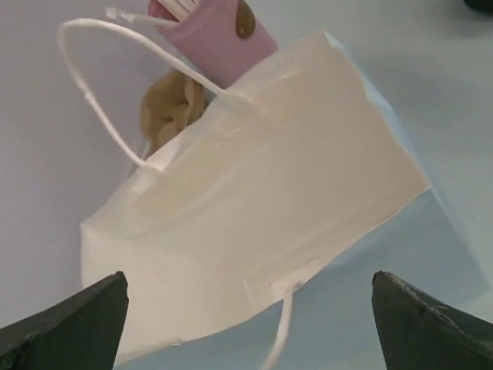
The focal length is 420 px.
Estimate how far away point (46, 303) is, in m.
0.671
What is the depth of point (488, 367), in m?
0.076
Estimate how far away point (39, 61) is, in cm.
58.3
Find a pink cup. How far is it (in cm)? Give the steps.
Pixel: (221, 37)
Endpoints: (184, 54), (246, 4)
Size in the image = sqrt((246 - 184)^2 + (54 - 4)^2) = 80 px
True size: about 10.1 cm
Distance from the camera = focal length * true size / size in the image = 420 * 10.1 / 80 = 53.0 cm
